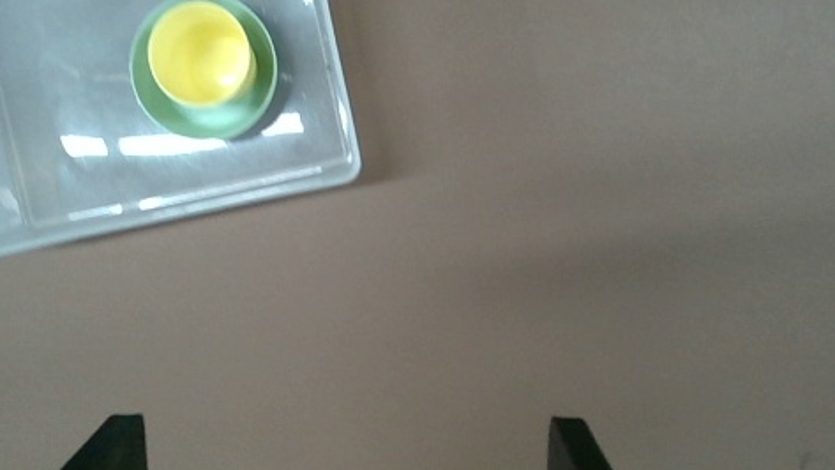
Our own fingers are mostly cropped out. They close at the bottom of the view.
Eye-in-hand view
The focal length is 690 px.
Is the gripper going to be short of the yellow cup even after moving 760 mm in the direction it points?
No.
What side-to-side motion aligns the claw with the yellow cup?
138 mm left.
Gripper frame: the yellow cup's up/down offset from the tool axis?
138 mm up.
